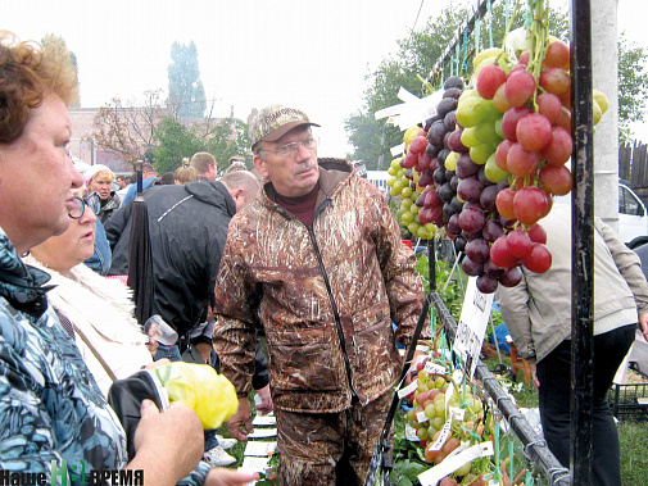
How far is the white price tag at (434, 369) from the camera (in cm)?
226.5
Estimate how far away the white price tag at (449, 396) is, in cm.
216.4
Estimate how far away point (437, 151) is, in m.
1.284
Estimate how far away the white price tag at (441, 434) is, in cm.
172.2
